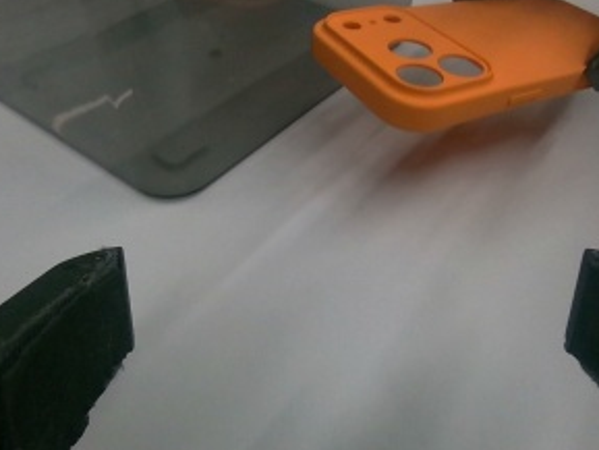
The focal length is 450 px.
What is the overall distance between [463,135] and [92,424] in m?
0.219

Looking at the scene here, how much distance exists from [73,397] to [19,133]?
0.677 feet

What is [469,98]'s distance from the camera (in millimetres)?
157

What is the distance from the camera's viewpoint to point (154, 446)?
13.6 cm

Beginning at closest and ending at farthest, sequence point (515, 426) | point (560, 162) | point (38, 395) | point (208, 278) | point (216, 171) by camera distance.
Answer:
1. point (38, 395)
2. point (515, 426)
3. point (208, 278)
4. point (216, 171)
5. point (560, 162)

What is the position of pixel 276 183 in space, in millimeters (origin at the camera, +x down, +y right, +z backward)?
(-20, -11, -215)

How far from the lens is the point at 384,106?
0.159 m

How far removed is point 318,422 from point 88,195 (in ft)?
0.461

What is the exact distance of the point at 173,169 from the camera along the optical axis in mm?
215

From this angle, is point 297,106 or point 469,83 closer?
point 469,83

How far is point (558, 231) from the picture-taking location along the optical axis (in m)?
0.203

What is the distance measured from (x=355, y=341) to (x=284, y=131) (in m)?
0.125

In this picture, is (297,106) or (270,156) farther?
(297,106)

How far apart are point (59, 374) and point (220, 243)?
12.4 cm

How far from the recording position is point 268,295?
0.174 m

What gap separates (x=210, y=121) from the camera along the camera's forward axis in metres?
0.242

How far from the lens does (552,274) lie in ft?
0.612

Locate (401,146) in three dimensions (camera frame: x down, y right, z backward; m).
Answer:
(-0.042, 0.054, -0.239)

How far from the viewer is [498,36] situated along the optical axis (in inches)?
7.57

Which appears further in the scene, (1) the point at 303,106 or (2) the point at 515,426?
(1) the point at 303,106

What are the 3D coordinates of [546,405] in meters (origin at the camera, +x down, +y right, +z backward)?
(0.061, 0.084, -0.149)

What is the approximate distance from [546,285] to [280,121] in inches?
5.97

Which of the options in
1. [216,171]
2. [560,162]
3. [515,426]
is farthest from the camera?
[560,162]
